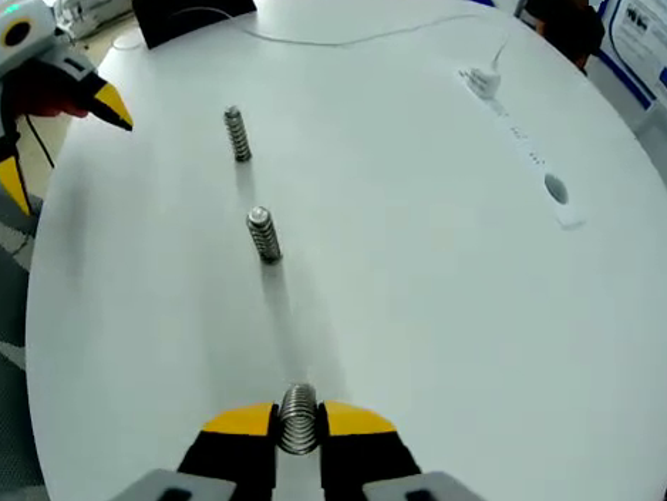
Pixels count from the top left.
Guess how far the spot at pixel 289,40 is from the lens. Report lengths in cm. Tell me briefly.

Depth: 37.1 cm.

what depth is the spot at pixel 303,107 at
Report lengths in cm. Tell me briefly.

I'd estimate 29.5 cm.

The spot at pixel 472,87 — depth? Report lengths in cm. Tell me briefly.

Estimated at 33.1 cm.

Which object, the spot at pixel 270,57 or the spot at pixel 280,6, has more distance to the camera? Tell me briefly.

The spot at pixel 280,6 is the more distant one.

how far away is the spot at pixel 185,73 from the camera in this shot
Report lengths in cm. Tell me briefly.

Depth: 33.1 cm.

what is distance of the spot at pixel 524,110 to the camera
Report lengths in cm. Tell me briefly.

That's 33.9 cm.

